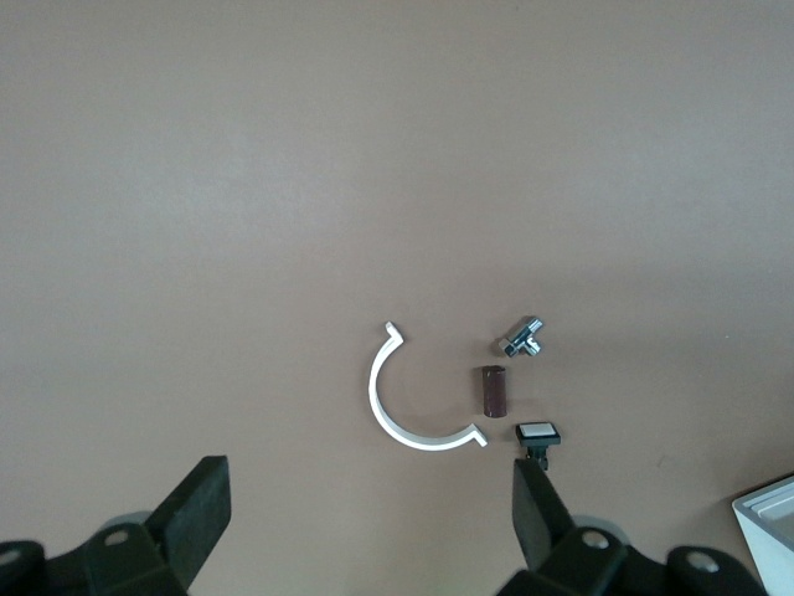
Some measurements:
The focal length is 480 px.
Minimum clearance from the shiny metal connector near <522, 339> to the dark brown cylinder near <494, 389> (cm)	1.7
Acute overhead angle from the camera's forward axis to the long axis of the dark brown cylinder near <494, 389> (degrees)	4
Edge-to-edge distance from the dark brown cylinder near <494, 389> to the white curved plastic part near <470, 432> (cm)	2.0
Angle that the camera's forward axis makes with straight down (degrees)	8
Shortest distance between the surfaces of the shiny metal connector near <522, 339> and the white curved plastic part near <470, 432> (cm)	9.4
